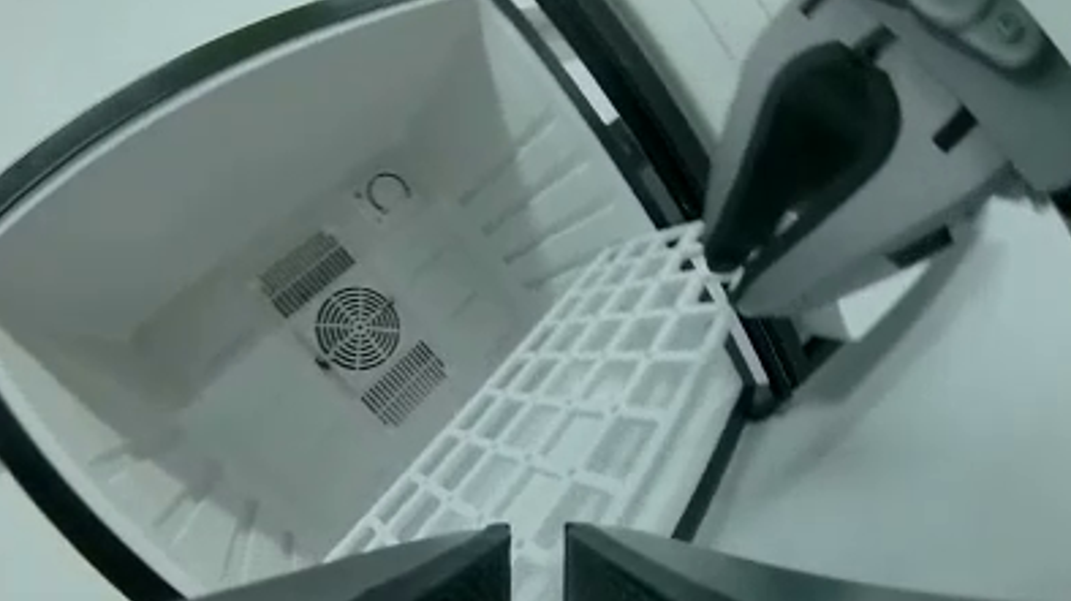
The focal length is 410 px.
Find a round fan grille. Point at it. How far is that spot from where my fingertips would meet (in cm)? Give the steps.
Where the fingertips would meet: pixel (561, 508), depth ≈ 11.0 cm
Round fan grille: pixel (357, 327), depth ≈ 38.3 cm
Ahead = object depth - fingertip depth = 38.3 - 11.0 = 27.3 cm
Right of the fingertips ≈ -18.0 cm
Down from the fingertips ≈ -4.6 cm
Straight-line distance = √(ahead² + right² + down²) = √(27.3² + (-18.0)² + (-4.6)²) = 33.0 cm
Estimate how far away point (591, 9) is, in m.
0.240
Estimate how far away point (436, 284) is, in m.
0.436
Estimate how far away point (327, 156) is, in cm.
32.9
